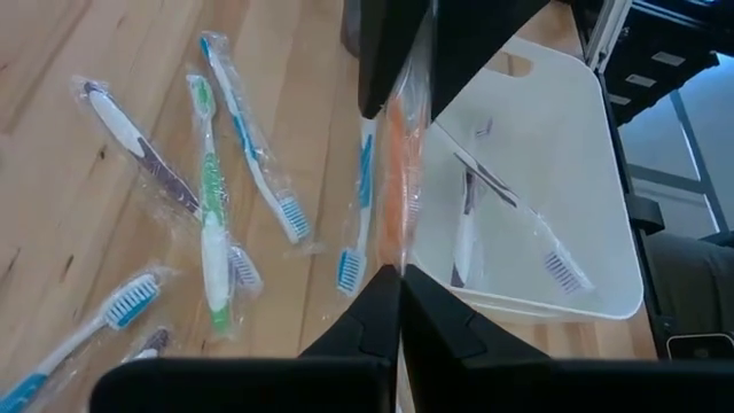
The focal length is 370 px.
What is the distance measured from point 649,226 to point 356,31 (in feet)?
1.037

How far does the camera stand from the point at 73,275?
0.210m

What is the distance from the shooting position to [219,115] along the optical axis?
0.273 meters

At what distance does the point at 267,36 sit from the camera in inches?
12.58

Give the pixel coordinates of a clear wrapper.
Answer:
(396,172)

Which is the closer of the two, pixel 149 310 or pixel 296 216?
pixel 149 310

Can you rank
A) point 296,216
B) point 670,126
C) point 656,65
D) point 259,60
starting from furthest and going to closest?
point 670,126
point 656,65
point 259,60
point 296,216

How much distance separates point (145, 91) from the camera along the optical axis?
26.9 cm

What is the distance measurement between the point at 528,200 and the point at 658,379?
0.293 m

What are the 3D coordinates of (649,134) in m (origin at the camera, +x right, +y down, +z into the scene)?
(1.358, -0.364, 1.780)

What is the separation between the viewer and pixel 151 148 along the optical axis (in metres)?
0.247

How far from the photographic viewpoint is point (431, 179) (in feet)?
0.948

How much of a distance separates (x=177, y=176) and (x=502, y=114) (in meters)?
0.259

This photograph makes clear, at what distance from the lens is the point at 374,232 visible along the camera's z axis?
26.5cm

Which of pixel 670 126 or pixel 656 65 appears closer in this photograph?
pixel 656 65

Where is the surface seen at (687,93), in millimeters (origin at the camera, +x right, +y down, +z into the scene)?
(1736, -636, 2005)

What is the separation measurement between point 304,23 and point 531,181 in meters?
0.246

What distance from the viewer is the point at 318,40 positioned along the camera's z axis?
1.088ft
